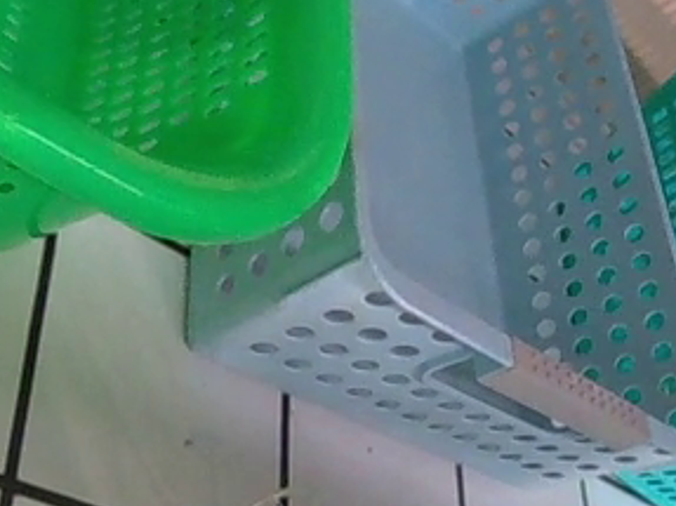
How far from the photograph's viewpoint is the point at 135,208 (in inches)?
6.67

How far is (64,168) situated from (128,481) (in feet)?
0.417

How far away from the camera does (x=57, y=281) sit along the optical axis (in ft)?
0.877

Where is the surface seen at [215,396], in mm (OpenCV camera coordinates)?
(-40, 47, 298)

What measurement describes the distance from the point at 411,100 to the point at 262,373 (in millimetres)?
220

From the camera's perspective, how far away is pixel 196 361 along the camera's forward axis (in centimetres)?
29.8

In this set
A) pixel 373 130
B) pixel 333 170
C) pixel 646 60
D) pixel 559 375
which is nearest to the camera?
pixel 333 170

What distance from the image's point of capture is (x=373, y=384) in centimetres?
31.0

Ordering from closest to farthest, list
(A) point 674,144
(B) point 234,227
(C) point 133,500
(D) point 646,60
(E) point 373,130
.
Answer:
(B) point 234,227, (C) point 133,500, (E) point 373,130, (A) point 674,144, (D) point 646,60

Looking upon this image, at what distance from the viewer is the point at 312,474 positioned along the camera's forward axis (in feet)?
1.040

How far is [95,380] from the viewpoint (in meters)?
0.263

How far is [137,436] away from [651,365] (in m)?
0.229

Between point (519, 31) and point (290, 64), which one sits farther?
point (519, 31)

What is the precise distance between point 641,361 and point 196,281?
201 mm

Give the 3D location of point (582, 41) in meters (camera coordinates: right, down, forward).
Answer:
(0.120, -0.105, 0.504)

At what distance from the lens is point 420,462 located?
0.368 meters

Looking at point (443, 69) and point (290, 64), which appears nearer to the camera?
point (290, 64)

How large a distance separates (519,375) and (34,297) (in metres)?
0.142

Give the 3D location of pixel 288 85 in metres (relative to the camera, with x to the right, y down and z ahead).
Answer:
(-0.013, -0.040, 0.233)

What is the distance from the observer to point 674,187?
1.624 feet

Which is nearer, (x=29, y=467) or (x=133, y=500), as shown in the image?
(x=29, y=467)

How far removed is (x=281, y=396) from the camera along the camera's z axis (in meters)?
0.322

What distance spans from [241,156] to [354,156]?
0.054m
